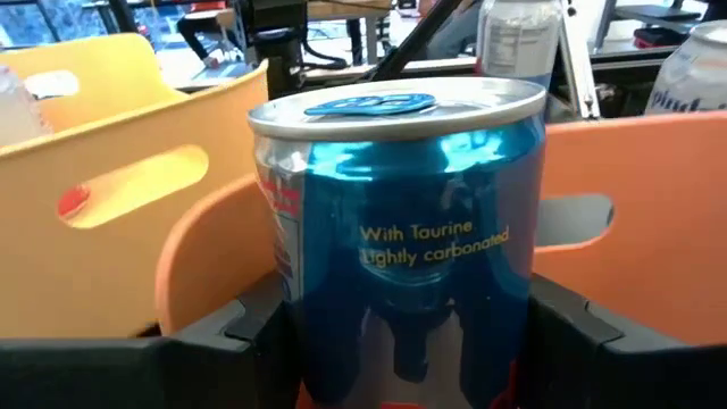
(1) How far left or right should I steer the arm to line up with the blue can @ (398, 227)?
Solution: 0.5 cm to the left, approximately.
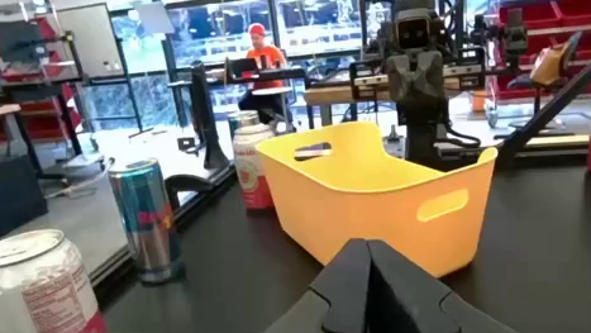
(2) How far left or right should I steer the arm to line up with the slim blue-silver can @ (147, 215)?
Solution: 21.0 cm to the left, approximately.
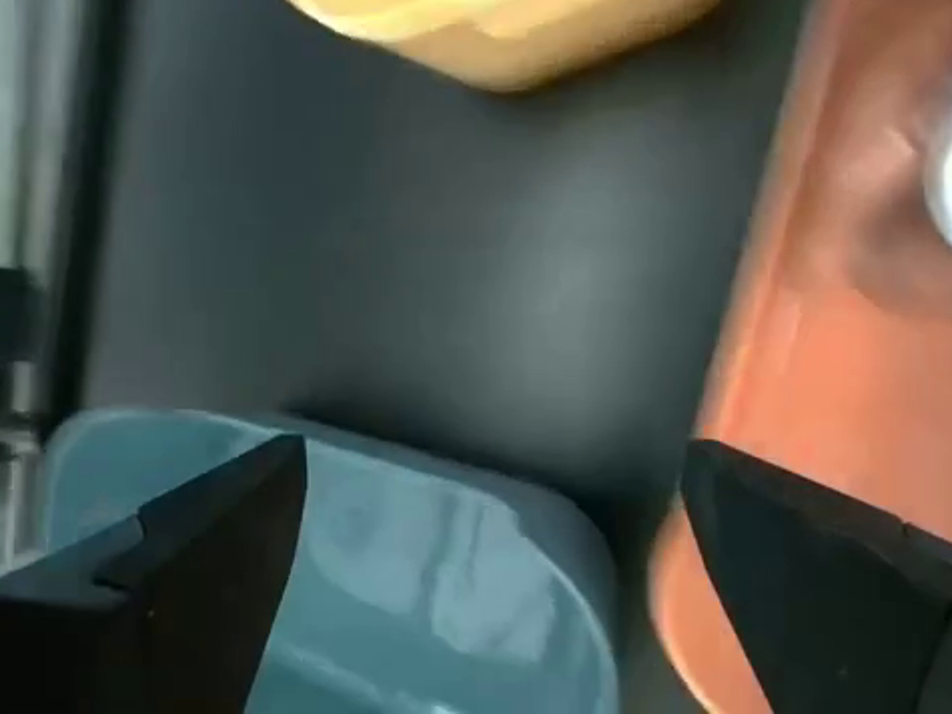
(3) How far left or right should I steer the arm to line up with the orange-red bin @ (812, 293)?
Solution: 15.6 cm to the right, approximately.
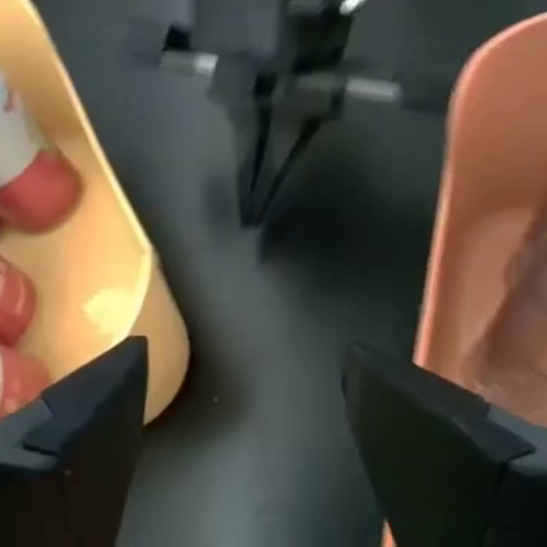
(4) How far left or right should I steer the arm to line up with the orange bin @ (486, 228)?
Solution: 14.1 cm to the right, approximately.
